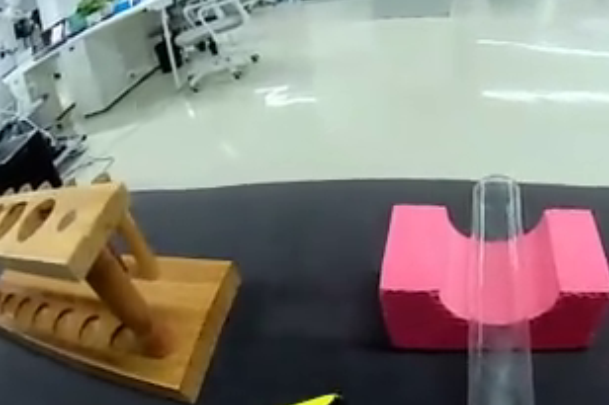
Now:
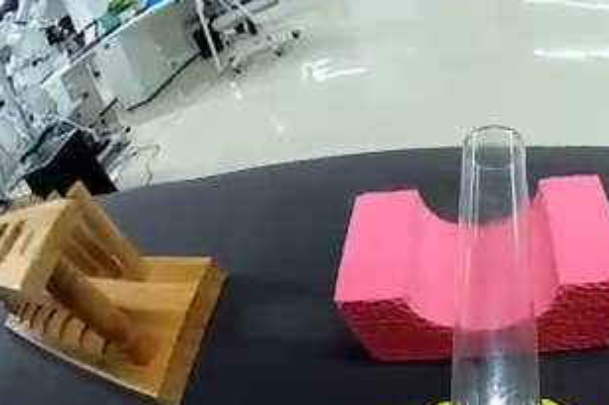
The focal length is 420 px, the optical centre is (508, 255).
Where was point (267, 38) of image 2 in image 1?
[226, 59]
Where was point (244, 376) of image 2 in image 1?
[267, 369]
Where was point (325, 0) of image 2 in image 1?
[285, 26]
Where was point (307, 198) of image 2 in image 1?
[316, 214]
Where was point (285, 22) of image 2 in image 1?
[244, 45]
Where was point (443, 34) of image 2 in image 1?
[399, 69]
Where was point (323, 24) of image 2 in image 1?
[281, 50]
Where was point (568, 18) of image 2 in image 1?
[520, 60]
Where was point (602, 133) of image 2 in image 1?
[548, 174]
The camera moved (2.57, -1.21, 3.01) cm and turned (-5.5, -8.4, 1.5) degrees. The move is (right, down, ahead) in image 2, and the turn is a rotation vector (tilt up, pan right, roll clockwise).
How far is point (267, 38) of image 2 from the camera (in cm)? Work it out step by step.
In image 1: (226, 59)
Lens distortion: too large to triangulate
Depth ≈ 239.0 cm
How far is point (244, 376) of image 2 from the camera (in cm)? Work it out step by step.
In image 1: (267, 369)
Lens distortion: too large to triangulate
Depth ≈ 12.9 cm
